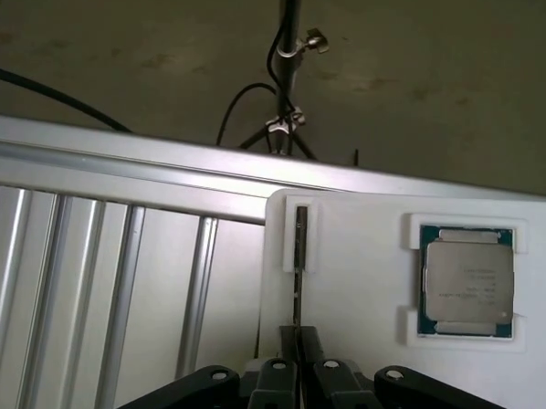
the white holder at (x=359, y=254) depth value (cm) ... 18.6
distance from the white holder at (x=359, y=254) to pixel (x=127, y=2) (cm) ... 123.2
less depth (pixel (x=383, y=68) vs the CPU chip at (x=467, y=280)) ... CPU chip at (x=467, y=280)
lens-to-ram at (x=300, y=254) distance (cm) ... 18.3
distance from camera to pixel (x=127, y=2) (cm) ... 110.3
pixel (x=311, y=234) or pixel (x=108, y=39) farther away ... pixel (x=108, y=39)
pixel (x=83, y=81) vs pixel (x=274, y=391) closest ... pixel (x=274, y=391)
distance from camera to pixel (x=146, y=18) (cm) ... 110.1
